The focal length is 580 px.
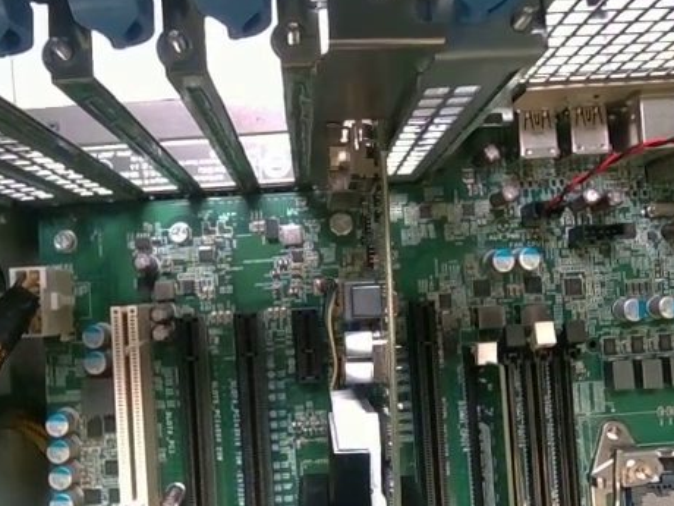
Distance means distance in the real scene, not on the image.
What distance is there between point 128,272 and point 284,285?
5.7 centimetres

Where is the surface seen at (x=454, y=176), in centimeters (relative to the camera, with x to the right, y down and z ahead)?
(4.3, -2.8, 21.5)

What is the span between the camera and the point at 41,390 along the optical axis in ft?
0.663

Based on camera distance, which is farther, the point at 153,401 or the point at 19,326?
the point at 153,401

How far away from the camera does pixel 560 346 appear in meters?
0.197

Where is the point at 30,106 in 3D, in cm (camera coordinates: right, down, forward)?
(-6.3, -3.0, 11.6)

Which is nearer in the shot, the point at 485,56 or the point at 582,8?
the point at 485,56

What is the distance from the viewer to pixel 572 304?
0.212 metres

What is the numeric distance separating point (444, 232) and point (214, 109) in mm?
112

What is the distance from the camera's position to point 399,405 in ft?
0.676

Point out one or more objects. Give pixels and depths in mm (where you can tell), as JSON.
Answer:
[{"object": "motherboard", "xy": [580, 286], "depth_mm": 213}, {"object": "gpu", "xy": [359, 346]}]

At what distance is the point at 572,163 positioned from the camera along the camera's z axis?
214 millimetres

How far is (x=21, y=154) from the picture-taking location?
0.465 feet

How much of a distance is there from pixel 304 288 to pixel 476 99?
102 millimetres

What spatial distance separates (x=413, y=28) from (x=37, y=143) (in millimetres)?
90

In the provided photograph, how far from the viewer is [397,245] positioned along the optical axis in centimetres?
21.2

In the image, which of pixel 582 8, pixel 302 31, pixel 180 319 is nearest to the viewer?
pixel 302 31

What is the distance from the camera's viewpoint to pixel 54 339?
7.95 inches
